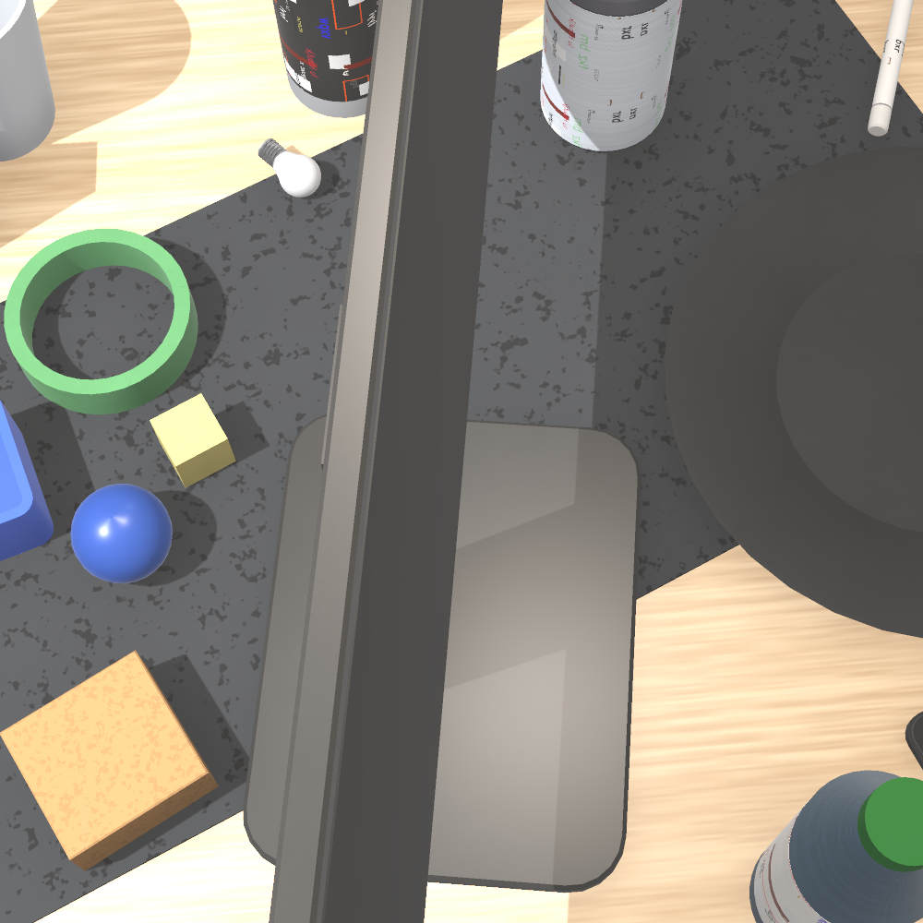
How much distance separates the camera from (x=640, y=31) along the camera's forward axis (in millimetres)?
788

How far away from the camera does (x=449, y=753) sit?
2.474 feet

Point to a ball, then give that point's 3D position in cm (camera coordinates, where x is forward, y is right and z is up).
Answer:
(121, 533), at (76.0, -15.3, -3.3)

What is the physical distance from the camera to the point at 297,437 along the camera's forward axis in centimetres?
81.5

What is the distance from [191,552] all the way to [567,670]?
0.188m

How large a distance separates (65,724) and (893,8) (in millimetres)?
566

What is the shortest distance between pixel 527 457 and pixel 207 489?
0.156 meters

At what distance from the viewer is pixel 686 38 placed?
2.988 ft

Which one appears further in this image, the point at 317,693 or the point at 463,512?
the point at 463,512

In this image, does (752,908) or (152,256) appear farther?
(152,256)

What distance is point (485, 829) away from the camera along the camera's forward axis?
29.18 inches

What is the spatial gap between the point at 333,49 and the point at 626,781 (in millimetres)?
385

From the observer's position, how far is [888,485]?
0.806 meters

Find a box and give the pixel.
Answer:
[108,761]

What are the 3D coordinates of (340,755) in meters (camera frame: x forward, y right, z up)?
(0.303, -0.022, -0.053)

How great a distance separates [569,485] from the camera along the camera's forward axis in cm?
80.2

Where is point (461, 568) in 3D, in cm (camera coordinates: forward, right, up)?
(78.7, 0.0, -5.0)

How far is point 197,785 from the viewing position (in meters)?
0.738
